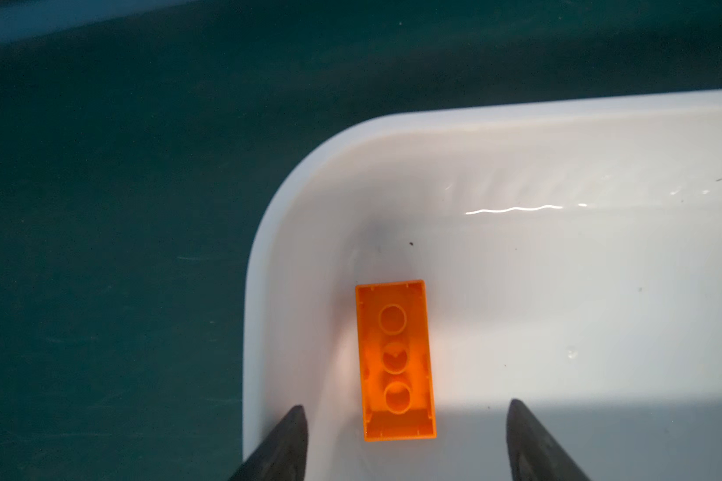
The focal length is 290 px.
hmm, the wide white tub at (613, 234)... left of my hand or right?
right

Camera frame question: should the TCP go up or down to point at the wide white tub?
up

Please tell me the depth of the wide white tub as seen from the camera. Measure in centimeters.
13.8 centimeters

